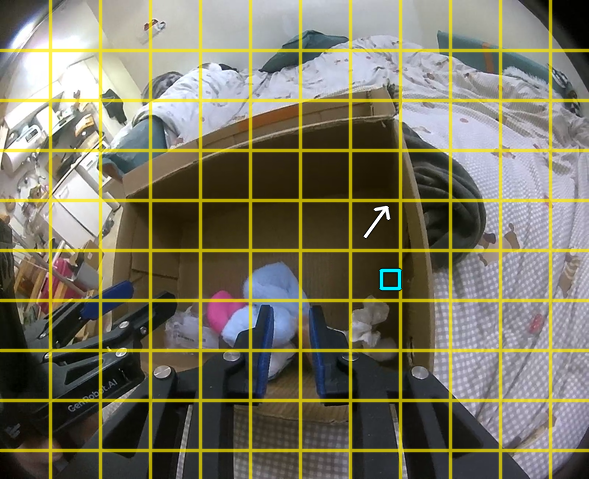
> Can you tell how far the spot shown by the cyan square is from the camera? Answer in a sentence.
The range from the camera to the spot shown by the cyan square is 7.6 in.
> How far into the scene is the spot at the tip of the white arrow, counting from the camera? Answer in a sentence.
The estimated depth of the spot at the tip of the white arrow from the camera is 8.1 in.
